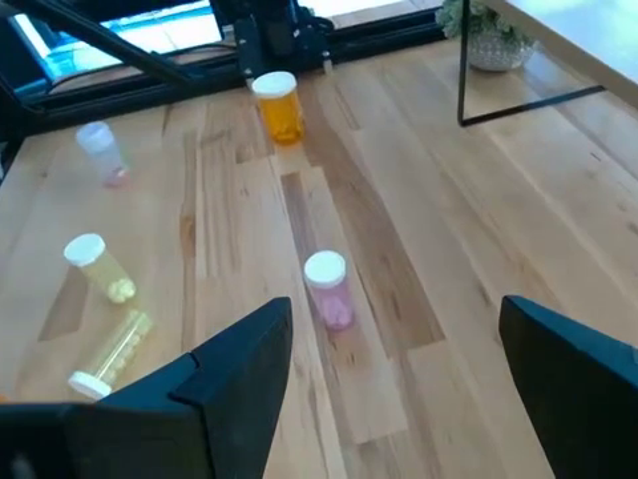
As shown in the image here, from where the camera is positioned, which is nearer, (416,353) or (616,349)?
(616,349)

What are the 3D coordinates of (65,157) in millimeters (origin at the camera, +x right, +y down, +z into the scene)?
(-306, -99, 553)

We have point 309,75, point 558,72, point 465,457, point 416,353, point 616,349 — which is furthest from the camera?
point 309,75

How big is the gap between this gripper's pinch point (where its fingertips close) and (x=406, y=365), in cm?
19.5

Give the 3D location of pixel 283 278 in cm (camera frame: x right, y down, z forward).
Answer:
(-2.8, 3.2, 35.8)

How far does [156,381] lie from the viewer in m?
0.067

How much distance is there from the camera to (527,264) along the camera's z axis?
0.323m

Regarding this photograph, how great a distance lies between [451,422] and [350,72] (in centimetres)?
47.5

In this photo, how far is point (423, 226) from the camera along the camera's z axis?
1.211ft

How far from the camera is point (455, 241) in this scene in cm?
35.2

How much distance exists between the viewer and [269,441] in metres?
0.089

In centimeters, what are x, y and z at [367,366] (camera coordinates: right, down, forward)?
(3.4, 8.7, 29.2)

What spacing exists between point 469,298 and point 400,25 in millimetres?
485

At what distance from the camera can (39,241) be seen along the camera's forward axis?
0.448 meters

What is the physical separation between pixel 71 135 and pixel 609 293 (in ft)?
2.088

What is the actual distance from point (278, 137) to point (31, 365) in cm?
30.6

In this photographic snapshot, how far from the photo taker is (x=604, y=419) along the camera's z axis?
0.208 ft

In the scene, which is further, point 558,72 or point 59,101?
point 59,101

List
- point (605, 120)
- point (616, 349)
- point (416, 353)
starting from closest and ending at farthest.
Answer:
point (616, 349) < point (416, 353) < point (605, 120)

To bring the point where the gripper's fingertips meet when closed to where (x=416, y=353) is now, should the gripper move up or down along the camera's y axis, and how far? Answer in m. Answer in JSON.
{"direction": "down", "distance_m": 0.060}

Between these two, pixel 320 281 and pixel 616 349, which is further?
pixel 320 281

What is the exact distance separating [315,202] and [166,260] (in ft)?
0.472

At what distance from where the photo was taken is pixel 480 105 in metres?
0.478

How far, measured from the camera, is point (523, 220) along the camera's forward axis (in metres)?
0.354

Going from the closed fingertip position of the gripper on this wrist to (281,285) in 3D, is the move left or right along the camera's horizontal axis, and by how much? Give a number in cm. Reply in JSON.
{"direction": "left", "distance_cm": 5.1}

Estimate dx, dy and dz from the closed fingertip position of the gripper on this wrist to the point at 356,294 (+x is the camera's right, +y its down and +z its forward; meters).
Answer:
(0.009, 0.024, 0.227)

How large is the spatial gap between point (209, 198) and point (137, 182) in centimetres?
9.7
